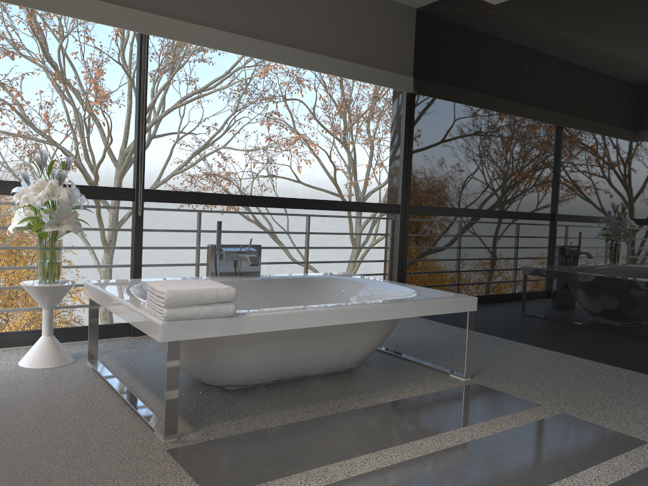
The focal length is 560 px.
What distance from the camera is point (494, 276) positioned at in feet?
15.4

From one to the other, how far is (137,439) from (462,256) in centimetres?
340

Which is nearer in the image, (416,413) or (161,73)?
(416,413)

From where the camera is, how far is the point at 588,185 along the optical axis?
4048 mm

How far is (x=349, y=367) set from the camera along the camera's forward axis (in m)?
3.40

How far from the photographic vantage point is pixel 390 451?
2322mm

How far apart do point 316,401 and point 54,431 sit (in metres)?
1.22

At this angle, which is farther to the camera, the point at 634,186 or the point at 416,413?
the point at 634,186

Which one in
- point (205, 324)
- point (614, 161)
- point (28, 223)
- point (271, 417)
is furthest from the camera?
point (614, 161)

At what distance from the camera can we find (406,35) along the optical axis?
17.8 ft

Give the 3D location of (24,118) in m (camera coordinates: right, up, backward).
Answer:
(-7.71, 3.06, -14.46)

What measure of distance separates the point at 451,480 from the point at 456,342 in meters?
2.38

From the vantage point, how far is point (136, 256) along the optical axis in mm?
4069

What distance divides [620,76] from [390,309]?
2428mm

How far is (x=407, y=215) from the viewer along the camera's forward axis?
5.56 m

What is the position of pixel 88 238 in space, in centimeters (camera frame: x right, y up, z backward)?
(-223, -1, -530)

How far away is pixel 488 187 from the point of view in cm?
476

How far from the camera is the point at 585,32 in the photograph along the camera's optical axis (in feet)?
13.4

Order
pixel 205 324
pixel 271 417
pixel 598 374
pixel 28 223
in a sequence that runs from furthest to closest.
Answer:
pixel 598 374, pixel 28 223, pixel 271 417, pixel 205 324

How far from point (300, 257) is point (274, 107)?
69.4 inches

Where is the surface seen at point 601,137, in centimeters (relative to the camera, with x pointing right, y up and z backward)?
(197, 71, -398)

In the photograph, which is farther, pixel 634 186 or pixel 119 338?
pixel 119 338

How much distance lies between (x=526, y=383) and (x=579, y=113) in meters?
2.03
